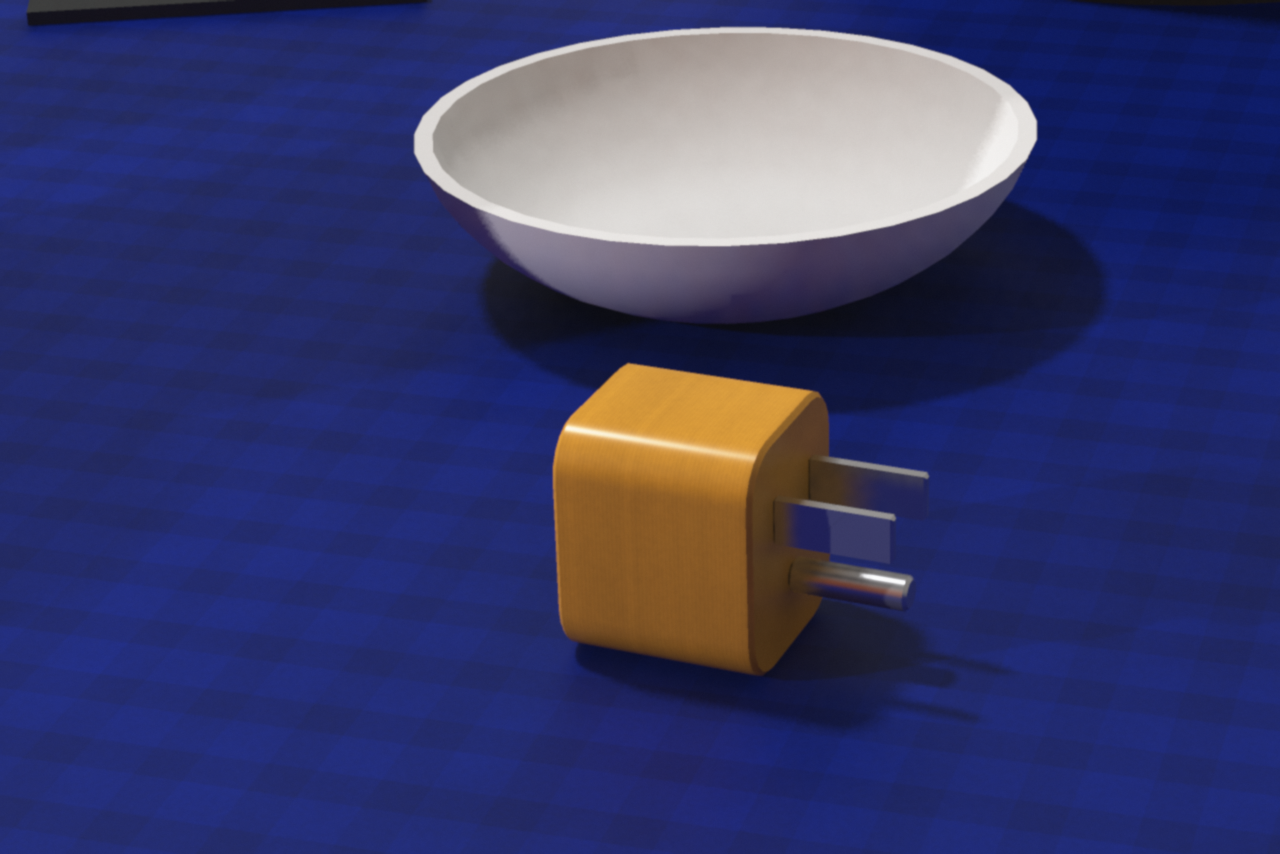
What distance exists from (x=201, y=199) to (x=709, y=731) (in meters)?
0.209

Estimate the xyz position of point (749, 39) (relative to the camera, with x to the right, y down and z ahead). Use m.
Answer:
(0.019, -0.069, 0.590)

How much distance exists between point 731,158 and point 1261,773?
20.7 cm

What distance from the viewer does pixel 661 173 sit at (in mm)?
582

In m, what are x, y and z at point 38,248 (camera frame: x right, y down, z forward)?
(-0.104, -0.031, 0.575)

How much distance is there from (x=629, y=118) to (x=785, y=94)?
28mm

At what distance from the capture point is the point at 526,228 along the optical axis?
0.512m

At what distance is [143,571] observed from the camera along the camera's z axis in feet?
1.526

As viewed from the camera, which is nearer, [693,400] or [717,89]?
[693,400]

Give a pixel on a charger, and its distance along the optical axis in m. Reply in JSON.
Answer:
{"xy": [716, 519], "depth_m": 0.420}

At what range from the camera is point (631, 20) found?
67.6cm

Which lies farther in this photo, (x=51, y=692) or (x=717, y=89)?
(x=717, y=89)

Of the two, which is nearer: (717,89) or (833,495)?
(833,495)

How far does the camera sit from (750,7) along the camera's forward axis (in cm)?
68.1

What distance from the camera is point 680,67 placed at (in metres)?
0.590

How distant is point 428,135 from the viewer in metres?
0.548

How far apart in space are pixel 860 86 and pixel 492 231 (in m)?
0.093

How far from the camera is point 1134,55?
0.647 metres
